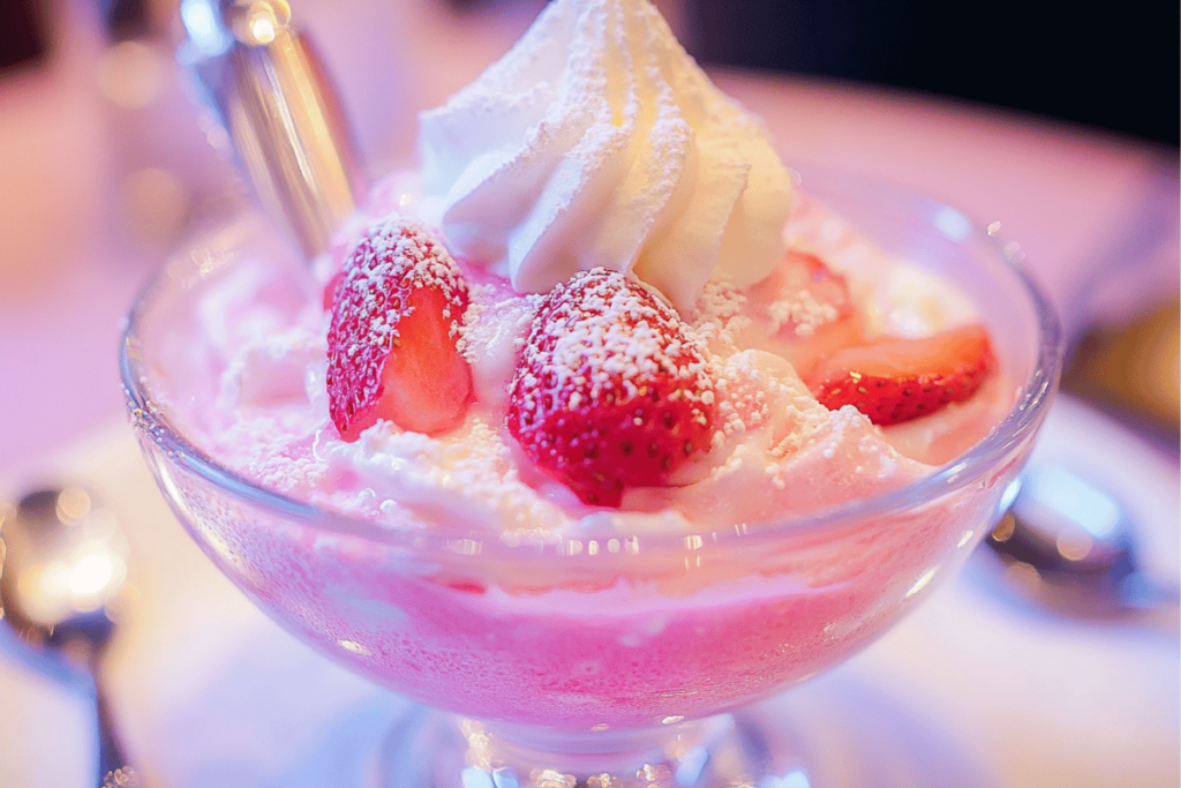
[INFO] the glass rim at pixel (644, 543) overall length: 10.6 centimeters
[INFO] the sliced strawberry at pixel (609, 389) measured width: 2.4 centimeters
